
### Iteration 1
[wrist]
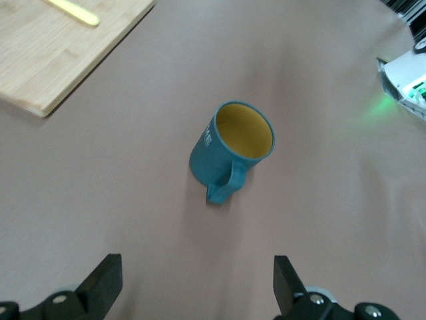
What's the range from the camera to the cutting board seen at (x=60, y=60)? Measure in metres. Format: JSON {"answer_m": 0.336}
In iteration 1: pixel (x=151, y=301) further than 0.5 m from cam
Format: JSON {"answer": false}

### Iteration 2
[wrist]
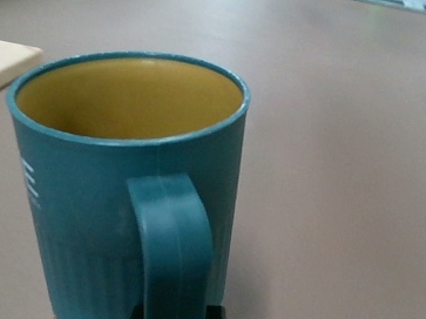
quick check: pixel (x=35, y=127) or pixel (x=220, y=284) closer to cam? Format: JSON {"answer": "pixel (x=35, y=127)"}
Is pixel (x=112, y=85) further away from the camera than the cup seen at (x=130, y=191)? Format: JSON {"answer": true}
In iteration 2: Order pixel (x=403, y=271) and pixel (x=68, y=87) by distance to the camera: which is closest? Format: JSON {"answer": "pixel (x=68, y=87)"}
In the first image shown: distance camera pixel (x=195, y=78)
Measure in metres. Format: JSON {"answer_m": 0.447}
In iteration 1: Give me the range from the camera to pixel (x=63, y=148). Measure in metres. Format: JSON {"answer_m": 0.298}
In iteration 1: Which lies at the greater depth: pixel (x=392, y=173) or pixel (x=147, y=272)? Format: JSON {"answer": "pixel (x=392, y=173)"}
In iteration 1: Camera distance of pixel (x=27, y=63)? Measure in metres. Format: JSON {"answer_m": 0.316}
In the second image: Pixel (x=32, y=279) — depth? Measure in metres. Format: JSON {"answer_m": 0.215}
